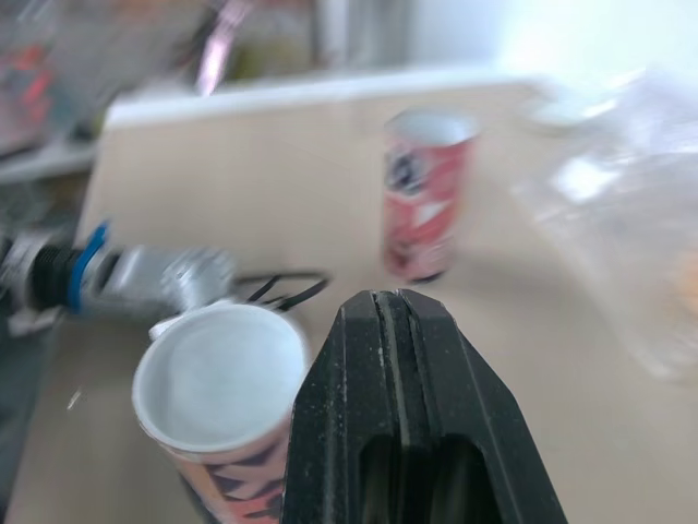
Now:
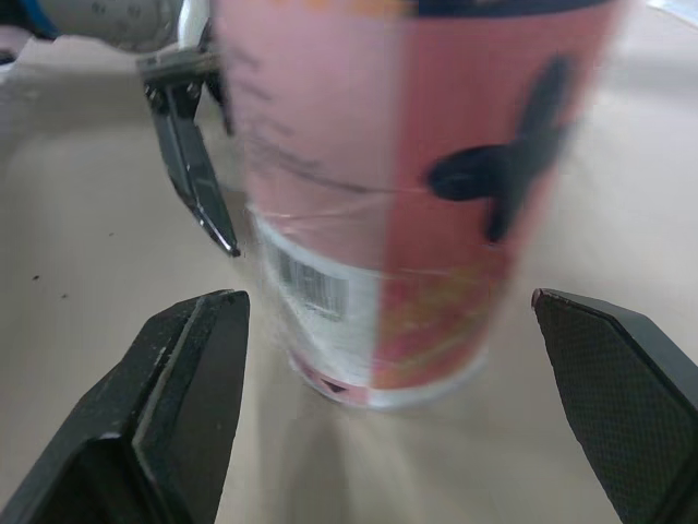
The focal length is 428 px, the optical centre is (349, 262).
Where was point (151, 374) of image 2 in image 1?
on the gripper
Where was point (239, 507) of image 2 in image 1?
out of view
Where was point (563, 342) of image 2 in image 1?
on the gripper
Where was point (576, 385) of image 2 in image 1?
on the gripper
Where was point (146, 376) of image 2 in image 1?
on the gripper
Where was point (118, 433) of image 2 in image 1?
out of view
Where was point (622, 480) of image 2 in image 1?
out of view
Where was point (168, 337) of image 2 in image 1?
on the gripper
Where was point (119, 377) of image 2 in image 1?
on the gripper
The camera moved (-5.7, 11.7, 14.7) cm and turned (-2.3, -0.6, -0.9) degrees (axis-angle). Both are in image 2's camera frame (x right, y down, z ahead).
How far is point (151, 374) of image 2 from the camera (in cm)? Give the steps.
Match in image 1: it moves with the camera, so can't triangulate
Depth by eye ≈ 6.2 cm
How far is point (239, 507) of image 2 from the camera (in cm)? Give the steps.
Match in image 1: out of view, so can't triangulate
Depth by eye ≈ 8.8 cm
